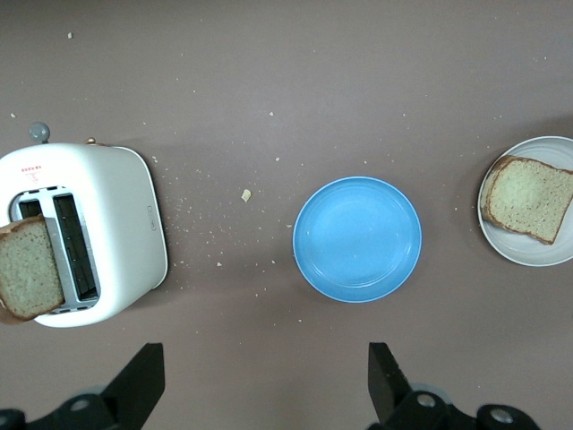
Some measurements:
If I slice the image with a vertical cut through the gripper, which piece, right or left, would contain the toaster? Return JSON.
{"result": "left"}
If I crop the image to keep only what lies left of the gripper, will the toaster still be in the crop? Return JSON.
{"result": "yes"}
